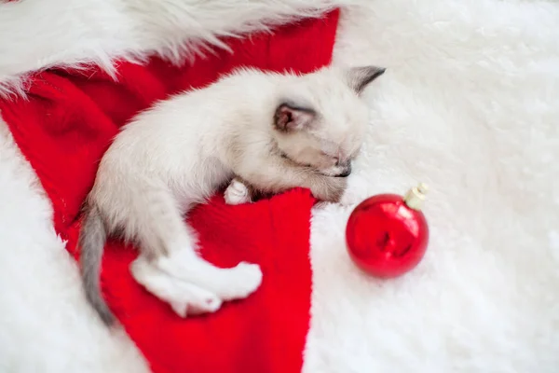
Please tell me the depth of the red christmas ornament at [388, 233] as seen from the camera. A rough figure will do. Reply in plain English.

The camera is 488 mm from the red christmas ornament at [388, 233].

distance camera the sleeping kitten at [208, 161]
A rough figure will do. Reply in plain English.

Around 585 mm.

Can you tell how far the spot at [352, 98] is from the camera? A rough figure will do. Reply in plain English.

Approximately 588 mm.

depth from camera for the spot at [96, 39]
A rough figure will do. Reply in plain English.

That's 569 mm.

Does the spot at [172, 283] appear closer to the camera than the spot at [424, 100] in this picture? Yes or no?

Yes.

